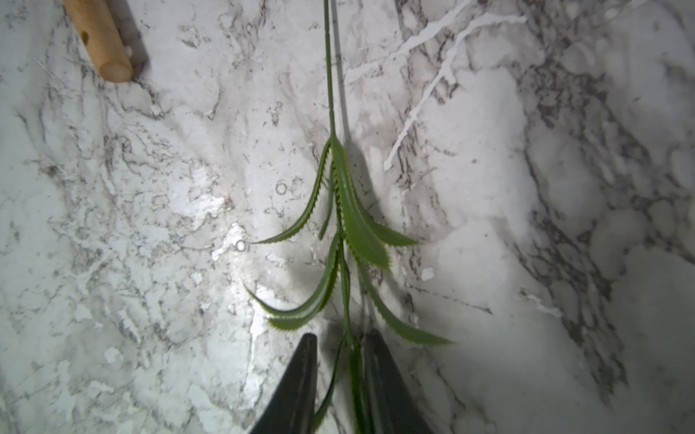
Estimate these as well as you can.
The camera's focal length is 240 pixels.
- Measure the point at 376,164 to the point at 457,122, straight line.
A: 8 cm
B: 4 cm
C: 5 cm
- B
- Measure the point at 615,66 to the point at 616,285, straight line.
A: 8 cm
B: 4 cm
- A
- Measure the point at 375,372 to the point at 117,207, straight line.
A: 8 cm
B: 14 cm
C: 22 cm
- B
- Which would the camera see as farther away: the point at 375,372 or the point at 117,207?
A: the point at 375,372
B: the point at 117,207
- B
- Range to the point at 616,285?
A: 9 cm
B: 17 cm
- A
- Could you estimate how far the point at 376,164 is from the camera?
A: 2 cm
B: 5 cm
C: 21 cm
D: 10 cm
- D
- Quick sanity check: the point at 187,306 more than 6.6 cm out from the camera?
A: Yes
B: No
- A
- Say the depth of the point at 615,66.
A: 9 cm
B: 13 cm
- A
